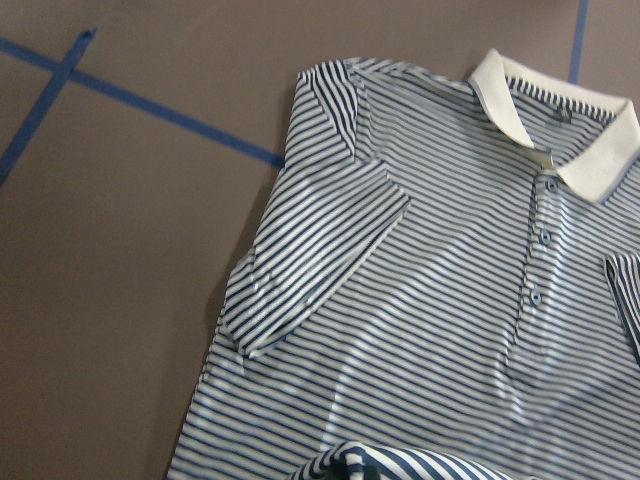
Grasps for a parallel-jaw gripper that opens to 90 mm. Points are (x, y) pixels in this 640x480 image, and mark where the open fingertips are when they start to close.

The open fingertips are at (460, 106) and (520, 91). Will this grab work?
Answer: Yes

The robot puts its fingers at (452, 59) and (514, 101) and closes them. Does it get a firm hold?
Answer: No

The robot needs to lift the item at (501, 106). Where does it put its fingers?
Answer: [[455, 90], [516, 87]]

